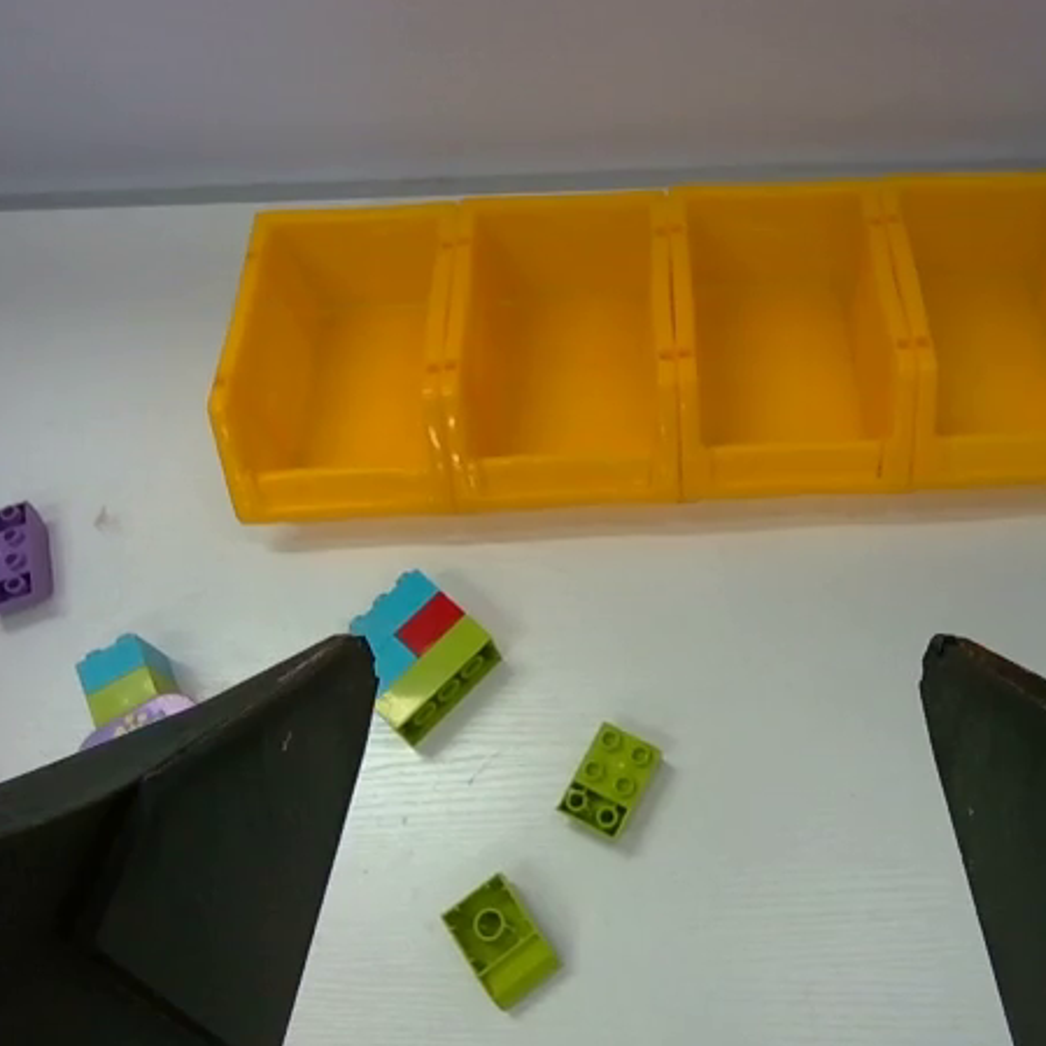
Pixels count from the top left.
The arm must reach the small lime green lego near (502, 944), starting from the purple two-by-four brick near (10, 541); which direction across the image is that, left or right? Return JSON.
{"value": "right"}
Suppose the image is rotated so its right edge becomes the top edge. Would the small lime green lego near (502, 944) be below or above the purple two-by-four brick near (10, 541)? Return JSON.
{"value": "above"}
Suppose you tipped the photo onto its side so its top edge faced right. Which of the small lime green lego near (502, 944) or the purple two-by-four brick near (10, 541) would sit nearer the left edge? Return JSON.
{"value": "the small lime green lego"}
